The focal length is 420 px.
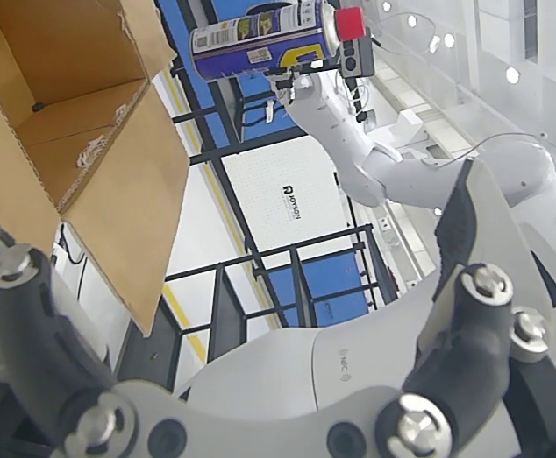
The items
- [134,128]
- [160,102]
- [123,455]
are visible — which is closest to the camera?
[123,455]

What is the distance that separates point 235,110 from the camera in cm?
115.6

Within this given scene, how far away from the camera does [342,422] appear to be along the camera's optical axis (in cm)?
6.8

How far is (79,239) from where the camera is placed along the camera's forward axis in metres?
0.280

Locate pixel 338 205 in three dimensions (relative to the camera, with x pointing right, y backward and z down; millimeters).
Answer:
(526, -3743, -209)

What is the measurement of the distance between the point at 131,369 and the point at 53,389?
5.933ft

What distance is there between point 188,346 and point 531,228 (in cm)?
207.2

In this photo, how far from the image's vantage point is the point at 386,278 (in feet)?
6.163

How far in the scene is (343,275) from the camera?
3121mm

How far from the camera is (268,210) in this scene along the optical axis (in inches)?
147.58

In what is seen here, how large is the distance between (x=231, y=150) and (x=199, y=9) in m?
0.391

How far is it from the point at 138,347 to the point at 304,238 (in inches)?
90.89

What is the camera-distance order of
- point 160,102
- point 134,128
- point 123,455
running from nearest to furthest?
point 123,455 → point 134,128 → point 160,102

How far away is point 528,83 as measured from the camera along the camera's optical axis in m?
5.295

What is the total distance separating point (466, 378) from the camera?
0.246 feet

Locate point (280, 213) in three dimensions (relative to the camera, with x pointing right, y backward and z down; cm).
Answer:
(1.9, -376.7, -14.1)

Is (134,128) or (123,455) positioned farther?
(134,128)

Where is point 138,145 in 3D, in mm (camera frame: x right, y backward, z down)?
(-139, -406, -81)

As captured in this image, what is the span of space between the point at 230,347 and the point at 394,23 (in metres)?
6.599

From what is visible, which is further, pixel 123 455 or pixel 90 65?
pixel 90 65

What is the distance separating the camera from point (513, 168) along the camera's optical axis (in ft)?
1.793

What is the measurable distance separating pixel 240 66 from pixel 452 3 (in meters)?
6.464
